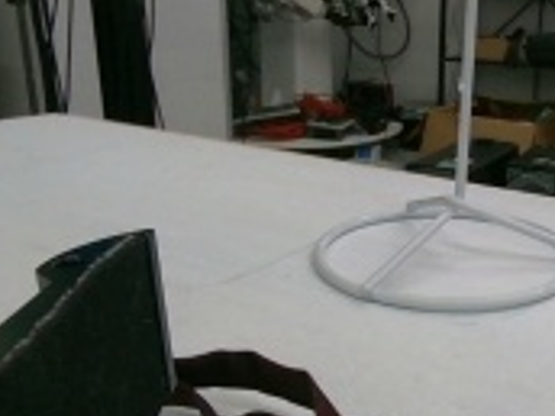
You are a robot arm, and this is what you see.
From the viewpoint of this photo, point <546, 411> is 22 cm away.
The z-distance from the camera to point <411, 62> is 329 cm.
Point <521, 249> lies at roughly 36 cm from the camera.
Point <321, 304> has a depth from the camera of 31 cm.
